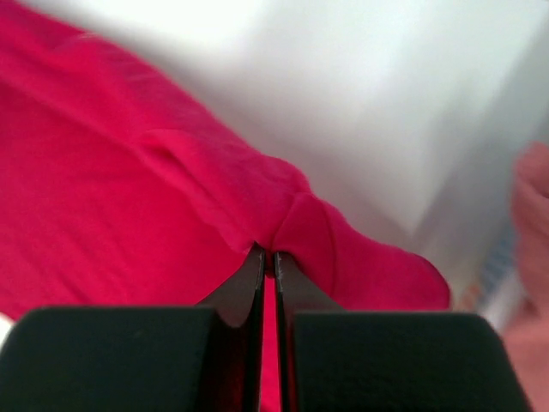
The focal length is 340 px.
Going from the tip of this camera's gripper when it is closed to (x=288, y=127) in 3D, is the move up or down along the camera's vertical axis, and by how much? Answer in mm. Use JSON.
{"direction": "up", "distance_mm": 86}

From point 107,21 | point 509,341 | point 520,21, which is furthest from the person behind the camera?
point 107,21

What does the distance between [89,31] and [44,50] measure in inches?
2.70

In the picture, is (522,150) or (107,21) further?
(107,21)

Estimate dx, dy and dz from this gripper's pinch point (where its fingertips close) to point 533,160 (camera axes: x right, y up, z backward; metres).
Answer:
(0.135, 0.041, -0.022)

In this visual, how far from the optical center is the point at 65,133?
28.9cm

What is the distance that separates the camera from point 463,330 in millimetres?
32

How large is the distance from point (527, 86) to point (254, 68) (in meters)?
0.220

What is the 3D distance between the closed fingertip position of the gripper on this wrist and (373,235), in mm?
168

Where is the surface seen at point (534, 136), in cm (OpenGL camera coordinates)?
(20.6, 5.5, -26.4)

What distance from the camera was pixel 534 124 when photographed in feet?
0.862

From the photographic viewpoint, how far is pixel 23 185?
299 mm

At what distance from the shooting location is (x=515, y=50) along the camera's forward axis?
260 mm

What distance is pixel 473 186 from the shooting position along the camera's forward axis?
10.83 inches

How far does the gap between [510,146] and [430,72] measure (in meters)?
0.088

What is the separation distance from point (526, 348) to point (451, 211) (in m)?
0.129

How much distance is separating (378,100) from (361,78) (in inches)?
0.92

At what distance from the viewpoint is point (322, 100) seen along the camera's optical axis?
0.286 meters

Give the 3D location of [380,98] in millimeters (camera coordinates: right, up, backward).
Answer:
(87, 89, -279)

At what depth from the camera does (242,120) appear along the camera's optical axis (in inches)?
11.73

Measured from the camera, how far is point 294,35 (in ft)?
0.929

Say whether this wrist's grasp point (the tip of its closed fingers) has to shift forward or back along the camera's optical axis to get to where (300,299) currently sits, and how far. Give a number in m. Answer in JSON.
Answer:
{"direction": "back", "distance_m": 0.066}

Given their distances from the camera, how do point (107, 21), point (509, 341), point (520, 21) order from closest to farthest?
point (509, 341), point (520, 21), point (107, 21)

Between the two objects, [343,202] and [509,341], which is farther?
[343,202]

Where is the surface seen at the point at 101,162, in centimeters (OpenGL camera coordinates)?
(-15.1, 3.7, -28.9)

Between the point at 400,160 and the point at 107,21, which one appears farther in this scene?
the point at 107,21

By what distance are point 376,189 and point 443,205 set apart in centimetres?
5.7
